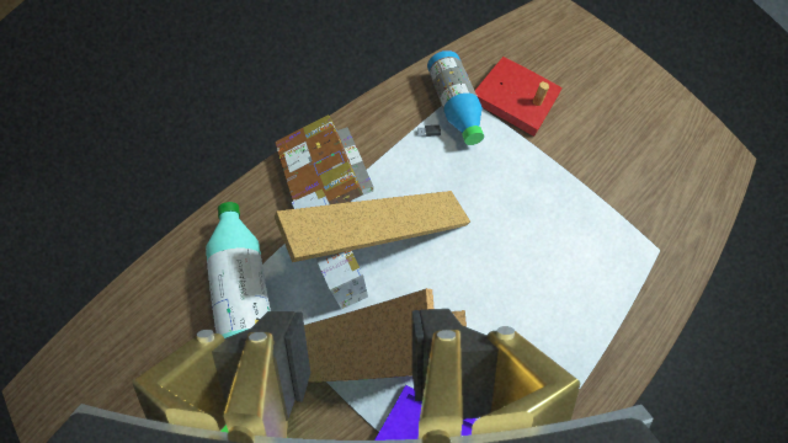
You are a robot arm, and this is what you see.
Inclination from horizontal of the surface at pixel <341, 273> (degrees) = 0
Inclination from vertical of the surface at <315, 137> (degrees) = 78
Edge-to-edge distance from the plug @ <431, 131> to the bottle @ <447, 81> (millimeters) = 14
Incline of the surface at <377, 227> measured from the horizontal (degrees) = 32
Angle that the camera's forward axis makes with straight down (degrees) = 24
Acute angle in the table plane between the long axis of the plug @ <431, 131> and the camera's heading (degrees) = 83
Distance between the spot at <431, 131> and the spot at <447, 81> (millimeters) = 80
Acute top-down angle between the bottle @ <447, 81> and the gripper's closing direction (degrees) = 80
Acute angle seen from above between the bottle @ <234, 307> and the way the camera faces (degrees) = 17
